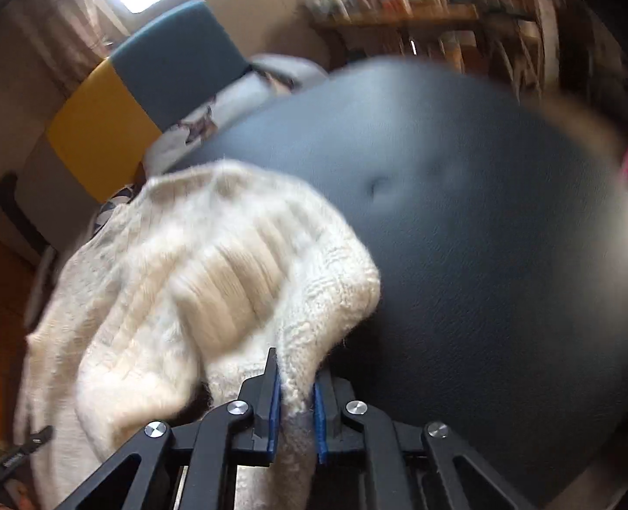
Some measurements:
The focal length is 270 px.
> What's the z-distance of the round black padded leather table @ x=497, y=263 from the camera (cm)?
Around 13.5 cm
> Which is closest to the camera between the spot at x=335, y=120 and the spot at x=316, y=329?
The spot at x=316, y=329
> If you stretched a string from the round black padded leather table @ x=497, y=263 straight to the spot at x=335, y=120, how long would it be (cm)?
Around 22.4 cm
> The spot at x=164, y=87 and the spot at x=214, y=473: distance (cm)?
Around 94.5 cm
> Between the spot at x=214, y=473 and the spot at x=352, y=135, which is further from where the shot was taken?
The spot at x=352, y=135
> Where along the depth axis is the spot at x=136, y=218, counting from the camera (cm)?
Around 28.8 cm
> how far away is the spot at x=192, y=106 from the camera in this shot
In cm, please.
Around 70.3 cm
